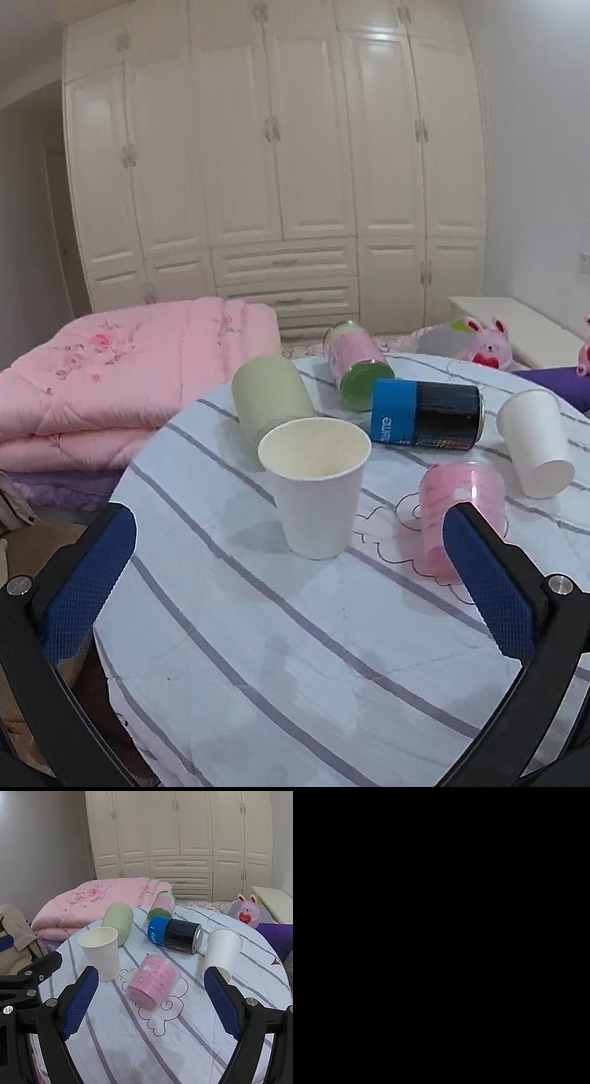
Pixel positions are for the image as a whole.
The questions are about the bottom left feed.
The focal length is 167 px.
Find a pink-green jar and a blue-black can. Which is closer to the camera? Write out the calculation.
Pink-green jar: pixel (163, 905), depth: about 43.0 cm
Blue-black can: pixel (175, 935), depth: about 33.4 cm
Compare the depths: 33.4 < 43.0
Closer to the camera: blue-black can
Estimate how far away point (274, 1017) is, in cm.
5.7
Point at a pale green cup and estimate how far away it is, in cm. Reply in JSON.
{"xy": [118, 922], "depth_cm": 38.0}
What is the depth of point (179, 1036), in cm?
18.9
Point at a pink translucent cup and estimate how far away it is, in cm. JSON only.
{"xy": [153, 980], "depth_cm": 22.6}
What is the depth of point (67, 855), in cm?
275.2
